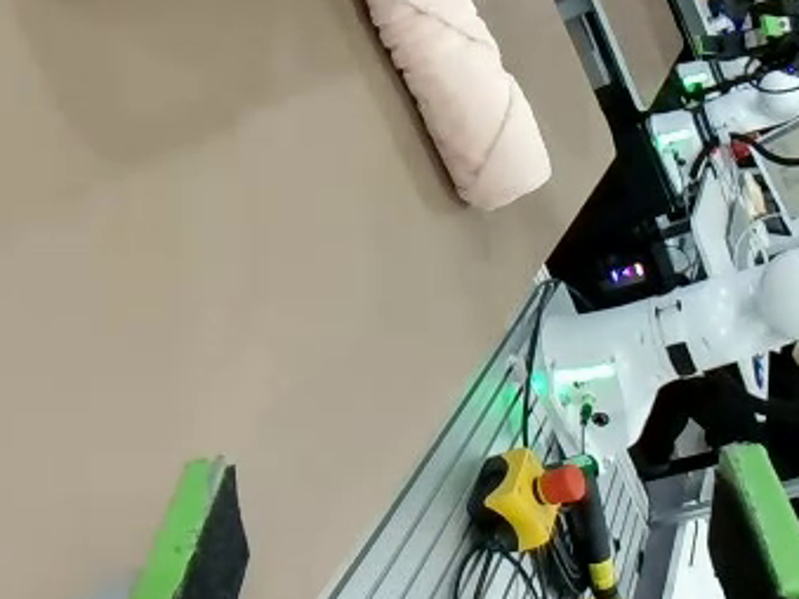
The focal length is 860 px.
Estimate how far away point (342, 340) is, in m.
0.482
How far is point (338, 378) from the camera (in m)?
0.468
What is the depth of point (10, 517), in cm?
26.6
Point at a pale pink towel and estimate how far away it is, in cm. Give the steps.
Position in the image: (479, 119)
Edges: (414, 92), (498, 50)
Size in pixels = sqrt((498 - 414)^2 + (92 - 50)^2) = 94 px
True size: about 7.2 cm
Depth = focal length * true size / size in pixels = 860 * 7.2 / 94 = 65.9 cm
